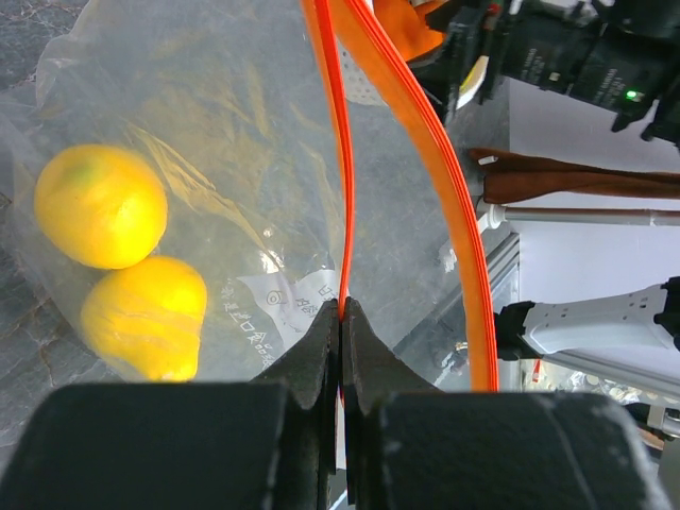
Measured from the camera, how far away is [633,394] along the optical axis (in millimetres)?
903

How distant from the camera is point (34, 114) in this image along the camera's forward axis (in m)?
0.246

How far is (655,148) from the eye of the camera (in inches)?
26.08

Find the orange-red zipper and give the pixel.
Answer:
(342, 159)

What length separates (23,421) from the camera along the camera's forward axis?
26.6cm

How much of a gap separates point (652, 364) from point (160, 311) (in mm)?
978

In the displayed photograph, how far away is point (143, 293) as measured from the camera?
25.3cm

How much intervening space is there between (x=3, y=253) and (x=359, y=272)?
1.130 feet

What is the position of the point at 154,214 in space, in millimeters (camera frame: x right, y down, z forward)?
(-115, -26, 250)

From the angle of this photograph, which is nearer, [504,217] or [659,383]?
[504,217]

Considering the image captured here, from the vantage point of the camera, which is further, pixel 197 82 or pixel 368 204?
pixel 368 204

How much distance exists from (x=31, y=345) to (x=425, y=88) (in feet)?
1.151

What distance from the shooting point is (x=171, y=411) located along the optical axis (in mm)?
33

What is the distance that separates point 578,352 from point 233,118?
916 millimetres

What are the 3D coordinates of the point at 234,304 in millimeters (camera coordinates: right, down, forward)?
(-101, 43, 377)

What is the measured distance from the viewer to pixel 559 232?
873mm

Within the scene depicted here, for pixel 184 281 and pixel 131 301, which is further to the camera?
pixel 184 281

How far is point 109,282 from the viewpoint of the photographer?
0.827ft
